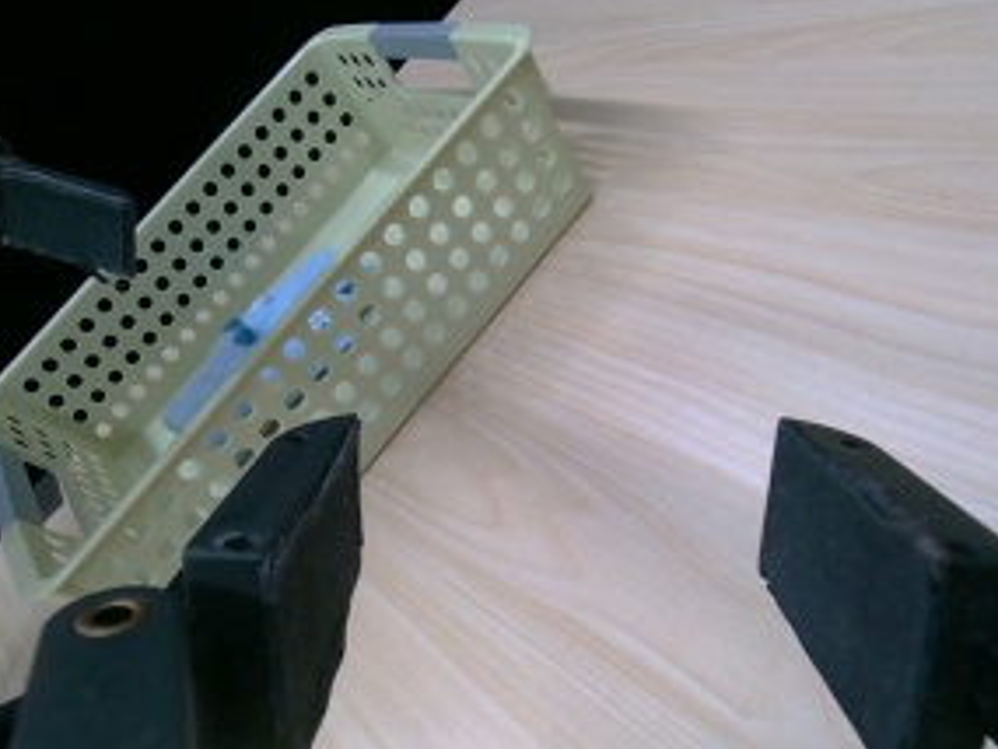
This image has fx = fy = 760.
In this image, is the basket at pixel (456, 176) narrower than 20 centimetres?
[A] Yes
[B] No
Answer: [B]
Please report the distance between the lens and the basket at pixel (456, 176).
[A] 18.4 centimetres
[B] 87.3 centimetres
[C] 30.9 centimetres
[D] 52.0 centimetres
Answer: [C]
